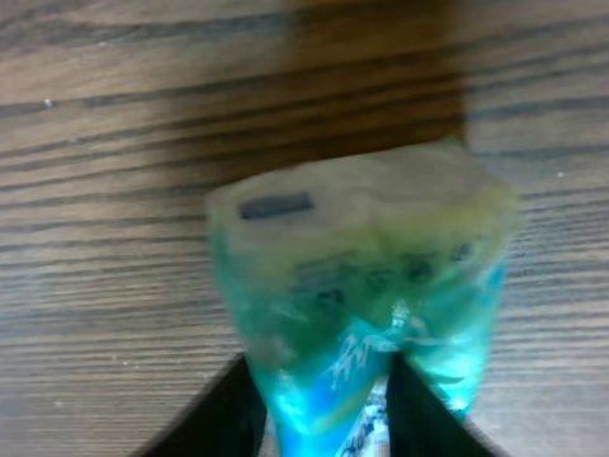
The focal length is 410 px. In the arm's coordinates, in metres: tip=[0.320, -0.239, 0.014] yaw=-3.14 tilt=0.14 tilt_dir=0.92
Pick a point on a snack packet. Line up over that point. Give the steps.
Snack packet: at (358, 239)
Spot straight below the gripper: (311, 375)
Error right in the image ≈ 0.008 m
Error up in the image ≈ 0.039 m
Image right, in the arm's axes = (cos(yaw), sin(yaw)) = (cos(-3.14), sin(-3.14)) = (-1.000, -0.002)
Image up, in the arm's axes = (-sin(yaw), cos(yaw)) = (0.002, -1.000)
Move = error right × image right + error up × image up = 0.008 × (-1.000, -0.002) + 0.039 × (0.002, -1.000) = (-0.008, -0.039) m
Target = tip + move = (0.320, -0.239) + (-0.008, -0.039) = (0.312, -0.278) m
Distance to move = √((-0.008)² + (-0.039)²) = 0.040 m
Lined up before moving (within 0.02 m)? 0.040 ≥ 0.02, so no
